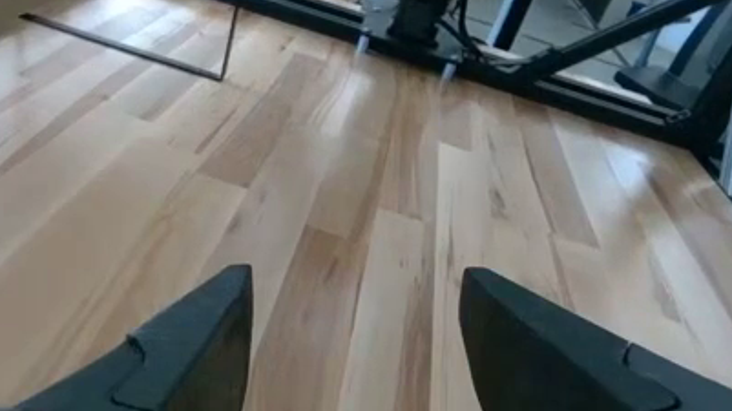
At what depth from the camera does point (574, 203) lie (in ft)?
1.729

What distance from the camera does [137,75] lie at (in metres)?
0.485

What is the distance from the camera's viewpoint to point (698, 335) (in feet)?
1.375

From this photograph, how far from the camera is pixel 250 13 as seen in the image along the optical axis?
0.704 m

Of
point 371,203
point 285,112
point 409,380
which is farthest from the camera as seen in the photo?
point 285,112

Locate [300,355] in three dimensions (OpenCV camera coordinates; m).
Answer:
(-0.034, 0.075, 0.296)

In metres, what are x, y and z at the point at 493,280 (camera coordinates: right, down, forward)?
(0.021, 0.012, 0.100)

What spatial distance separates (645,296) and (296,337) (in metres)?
0.269

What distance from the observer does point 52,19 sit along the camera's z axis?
52.6 cm

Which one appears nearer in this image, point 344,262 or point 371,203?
point 344,262

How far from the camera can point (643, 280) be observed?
457 mm

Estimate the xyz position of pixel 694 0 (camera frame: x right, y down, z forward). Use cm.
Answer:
(34.8, -21.8, 65.4)

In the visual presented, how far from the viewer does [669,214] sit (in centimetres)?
56.9

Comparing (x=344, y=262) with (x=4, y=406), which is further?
(x=344, y=262)

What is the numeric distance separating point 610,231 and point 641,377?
468 mm

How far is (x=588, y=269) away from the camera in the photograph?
17.52 inches

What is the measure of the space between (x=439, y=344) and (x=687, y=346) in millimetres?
184

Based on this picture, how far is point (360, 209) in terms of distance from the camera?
1.378ft

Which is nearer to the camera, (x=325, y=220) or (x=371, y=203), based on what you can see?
(x=325, y=220)

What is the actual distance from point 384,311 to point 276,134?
0.194m

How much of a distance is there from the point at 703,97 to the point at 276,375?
645mm

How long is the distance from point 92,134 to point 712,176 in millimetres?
650

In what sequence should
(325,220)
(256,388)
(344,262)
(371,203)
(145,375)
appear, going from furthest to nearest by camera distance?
(371,203), (325,220), (344,262), (256,388), (145,375)
